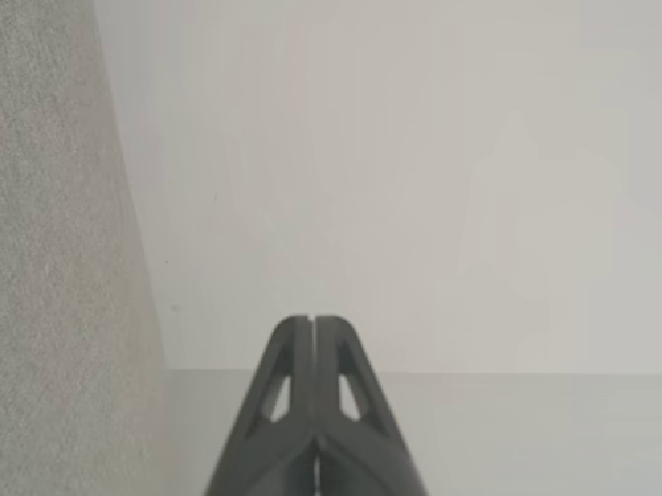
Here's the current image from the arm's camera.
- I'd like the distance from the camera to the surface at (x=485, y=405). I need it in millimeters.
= 806
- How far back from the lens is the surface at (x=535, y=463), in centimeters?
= 85.0
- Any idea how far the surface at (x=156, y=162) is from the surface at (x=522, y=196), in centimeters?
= 37.1
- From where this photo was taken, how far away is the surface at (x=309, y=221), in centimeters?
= 68.9
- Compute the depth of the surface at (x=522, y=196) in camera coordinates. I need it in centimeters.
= 65.4
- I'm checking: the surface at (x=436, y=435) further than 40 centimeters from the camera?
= yes
